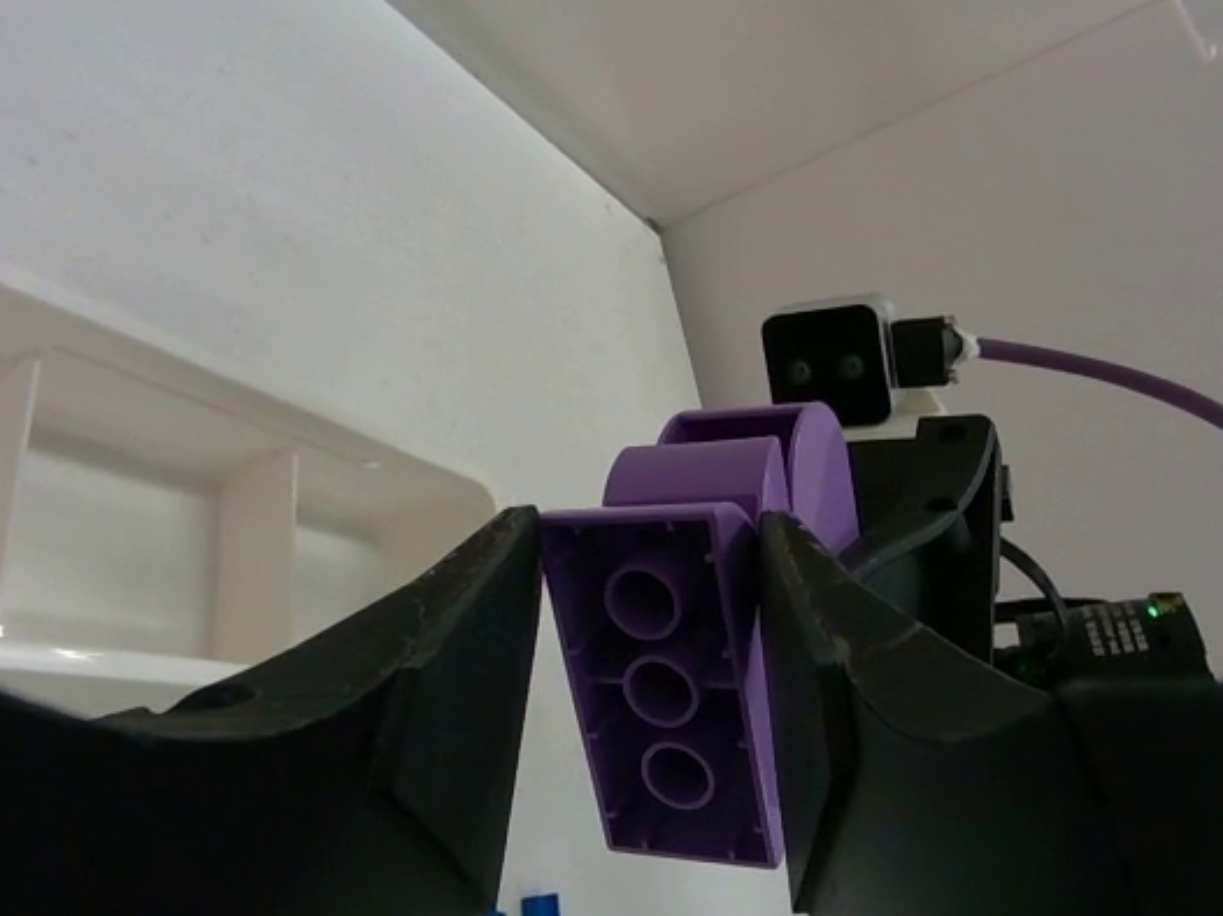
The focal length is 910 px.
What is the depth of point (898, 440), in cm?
26.7
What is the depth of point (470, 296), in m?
0.54
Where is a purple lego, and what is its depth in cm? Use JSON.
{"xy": [654, 573], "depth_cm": 13.8}
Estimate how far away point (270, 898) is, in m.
0.04
